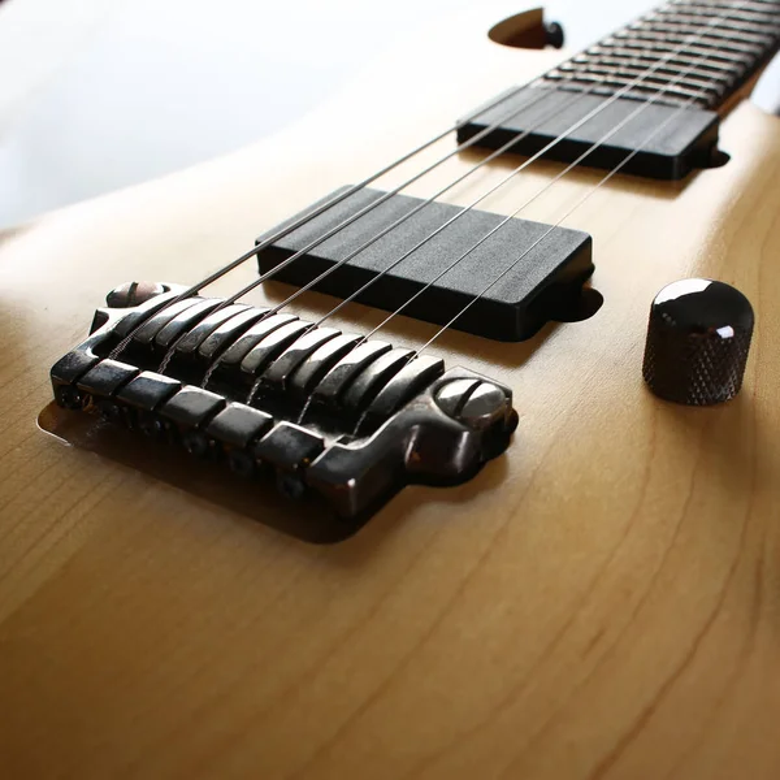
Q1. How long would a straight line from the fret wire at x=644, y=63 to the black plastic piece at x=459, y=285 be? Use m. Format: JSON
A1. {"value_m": 0.181}

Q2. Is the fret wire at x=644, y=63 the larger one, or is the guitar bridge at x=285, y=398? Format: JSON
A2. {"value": "guitar bridge"}

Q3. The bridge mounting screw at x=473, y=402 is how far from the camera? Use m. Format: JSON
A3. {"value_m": 0.315}

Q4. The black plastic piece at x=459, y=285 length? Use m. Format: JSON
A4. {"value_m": 0.075}

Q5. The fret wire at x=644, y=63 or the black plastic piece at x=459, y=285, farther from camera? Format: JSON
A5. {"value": "fret wire"}

